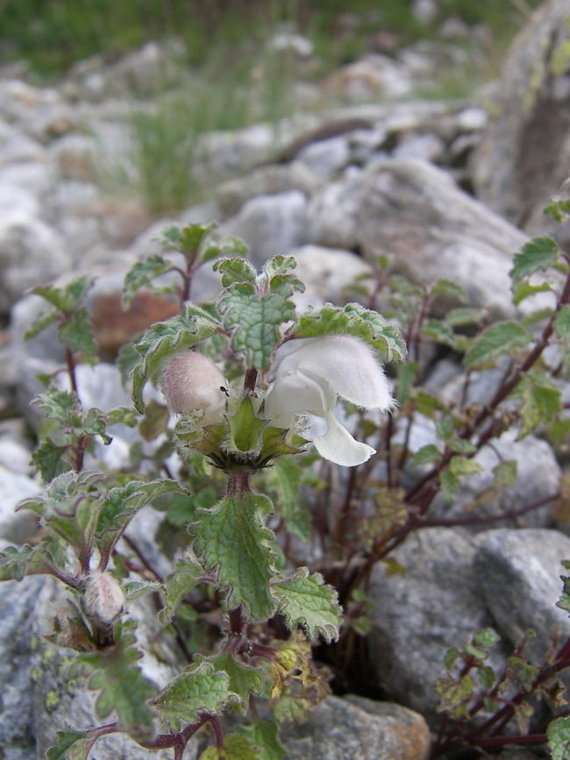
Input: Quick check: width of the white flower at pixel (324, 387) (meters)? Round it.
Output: about 0.03 m
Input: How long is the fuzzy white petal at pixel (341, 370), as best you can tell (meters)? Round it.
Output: about 0.02 m
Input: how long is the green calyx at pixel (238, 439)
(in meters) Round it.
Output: about 0.03 m
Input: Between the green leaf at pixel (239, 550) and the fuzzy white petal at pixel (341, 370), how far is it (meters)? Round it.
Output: about 0.05 m
